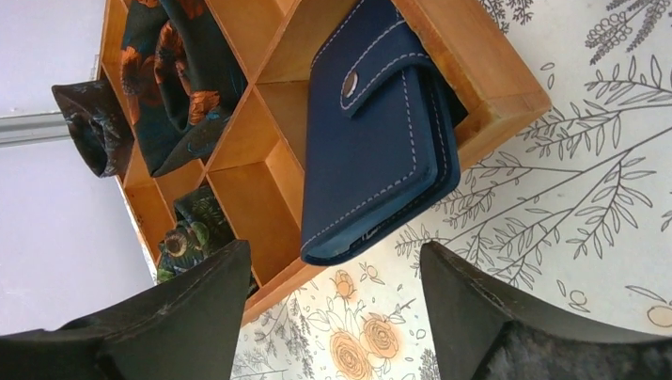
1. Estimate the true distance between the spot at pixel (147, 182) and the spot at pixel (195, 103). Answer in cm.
21.2
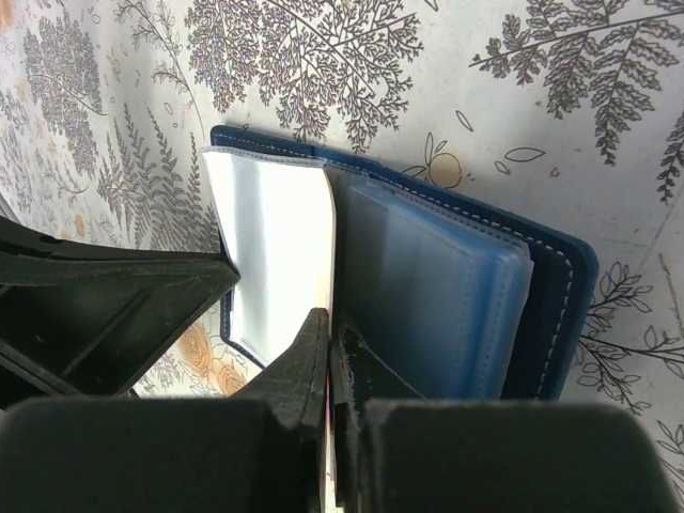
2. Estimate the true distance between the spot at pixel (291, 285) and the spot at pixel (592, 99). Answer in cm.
11.3
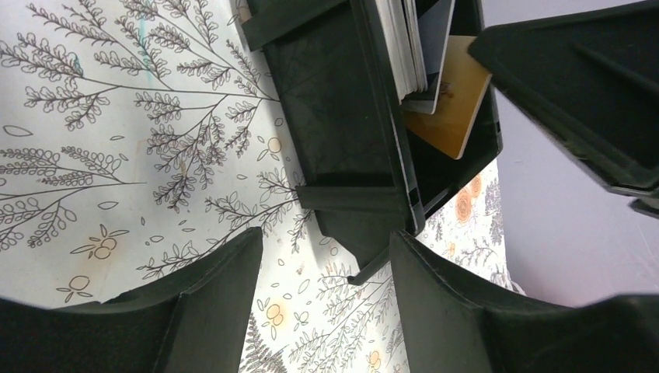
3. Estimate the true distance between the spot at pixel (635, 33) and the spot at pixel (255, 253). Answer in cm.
15.6
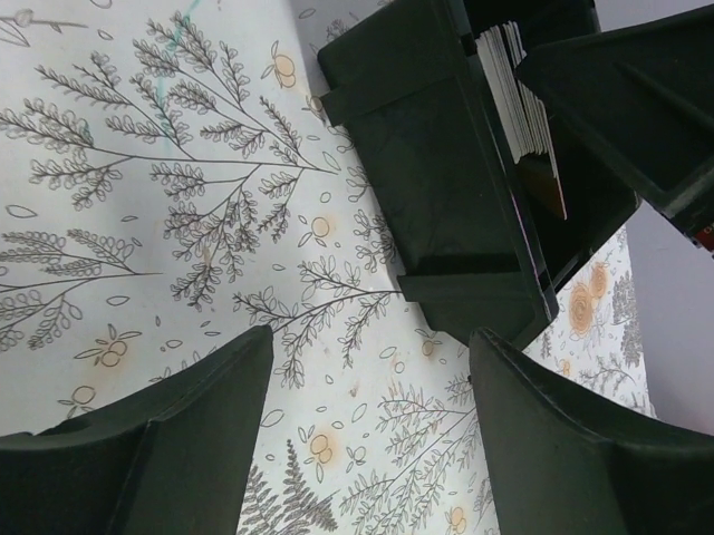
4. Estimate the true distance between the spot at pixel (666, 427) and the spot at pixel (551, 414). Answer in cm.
1.7
